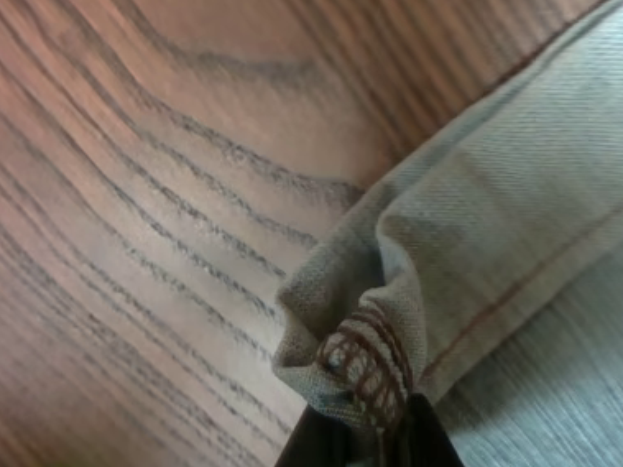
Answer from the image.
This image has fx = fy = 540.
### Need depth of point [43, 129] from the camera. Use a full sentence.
Seen from the camera, point [43, 129] lies at a depth of 12.3cm.

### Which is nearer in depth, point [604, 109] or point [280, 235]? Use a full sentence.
Of point [280, 235] and point [604, 109], the one nearer the lens is point [604, 109].

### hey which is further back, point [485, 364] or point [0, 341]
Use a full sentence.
Checking point [485, 364] against point [0, 341], the farther from the camera turns out to be point [0, 341].

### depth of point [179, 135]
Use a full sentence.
Point [179, 135] sits 11.6cm from the camera.

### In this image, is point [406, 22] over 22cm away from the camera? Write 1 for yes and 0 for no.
0

